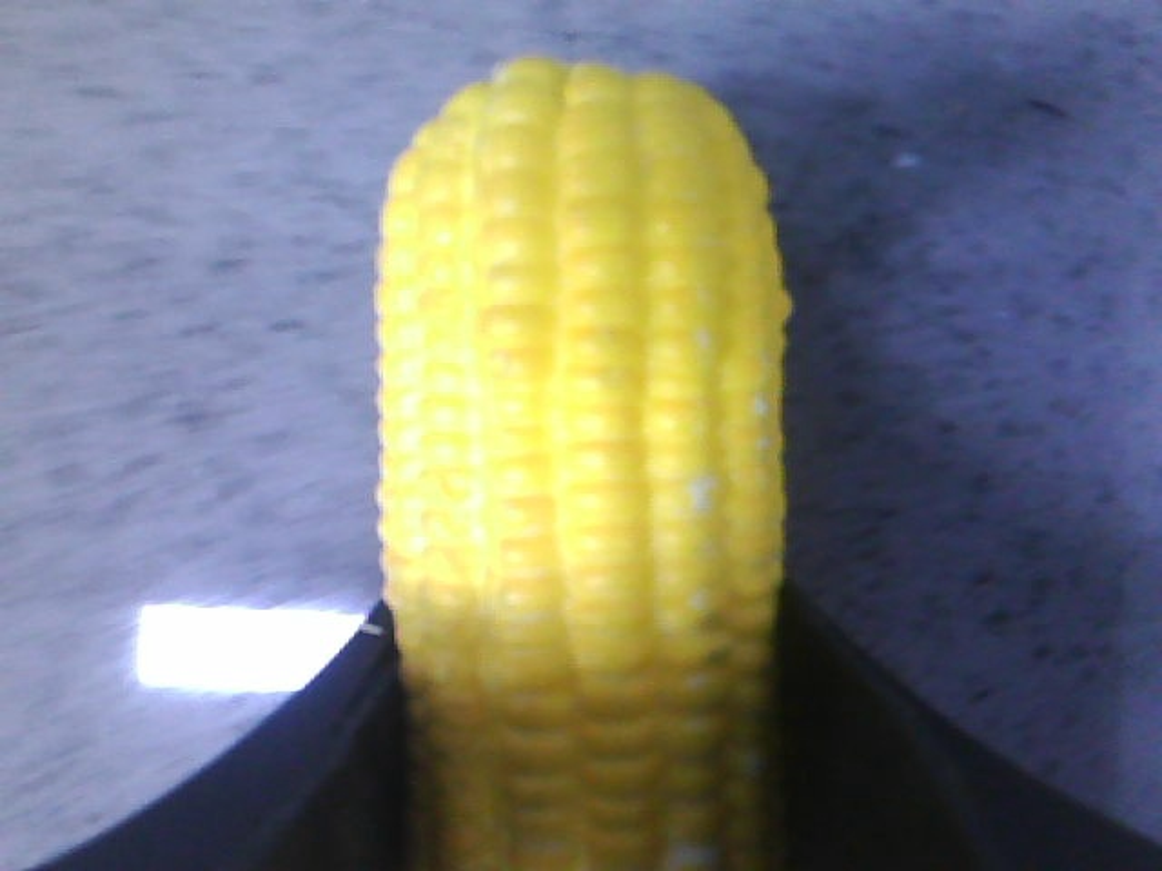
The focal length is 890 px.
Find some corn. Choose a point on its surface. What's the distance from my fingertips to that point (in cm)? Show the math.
Where the fingertips would meet: pixel (598, 659), depth ≈ 11.7 cm
Corn: pixel (583, 307), depth ≈ 8.5 cm
Ahead = object depth - fingertip depth = 8.5 - 11.7 = -3.2 cm
Right of the fingertips ≈ -0.2 cm
Down from the fingertips ≈ -4.2 cm
Distance = sqrt(ahead^2 + right^2 + down^2) = sqrt((-3.2)^2 + (-0.2)^2 + (-4.2)^2) = 5.3 cm
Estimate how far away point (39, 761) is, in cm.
15.7
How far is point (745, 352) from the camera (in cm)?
9.0
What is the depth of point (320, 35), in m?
0.152
